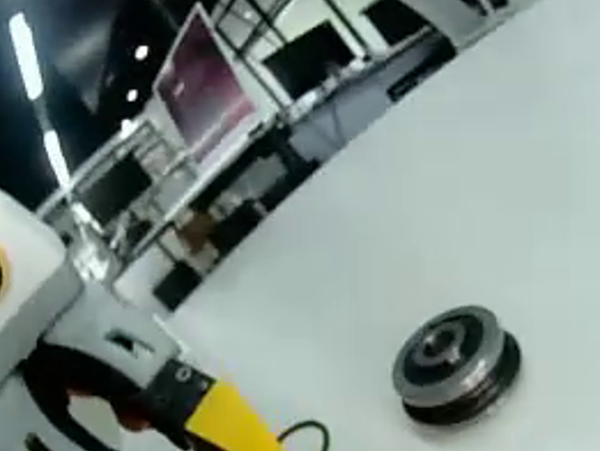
- the spot at (166, 401) distance from lens: 149 mm
- the spot at (428, 219) compared to the spot at (504, 288), nearer: The spot at (504, 288)
- measured depth of the spot at (348, 291): 305 mm
- true distance the spot at (318, 77) to the spot at (428, 219): 2484 mm
